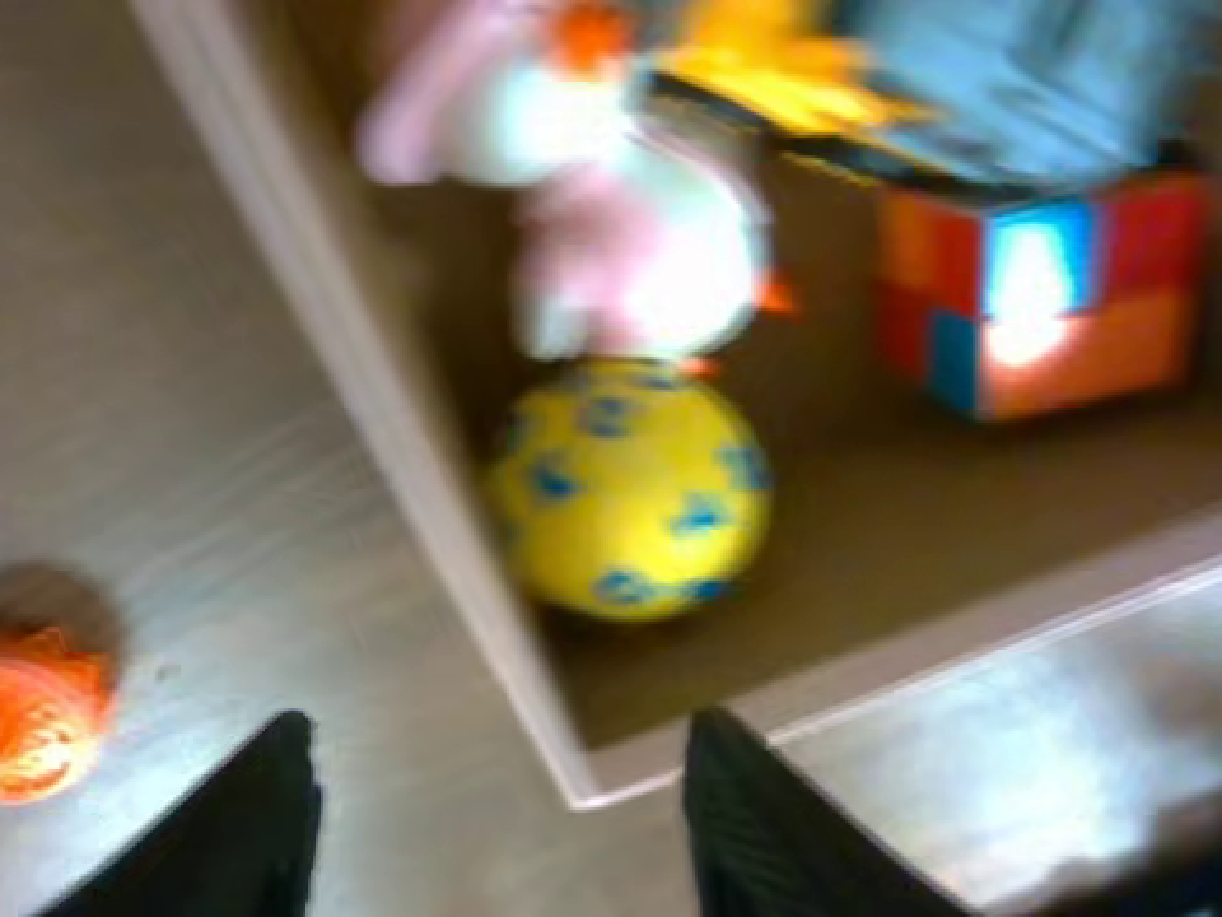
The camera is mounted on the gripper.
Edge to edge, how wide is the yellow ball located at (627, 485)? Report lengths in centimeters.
The yellow ball located at (627, 485): about 6.4 centimeters.
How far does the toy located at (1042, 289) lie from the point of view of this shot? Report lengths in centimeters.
Its depth is about 19.0 centimeters.
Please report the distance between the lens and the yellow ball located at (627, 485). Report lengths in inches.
It's about 7.2 inches away.
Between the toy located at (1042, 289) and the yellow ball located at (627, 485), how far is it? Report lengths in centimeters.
10.7 centimeters or so.
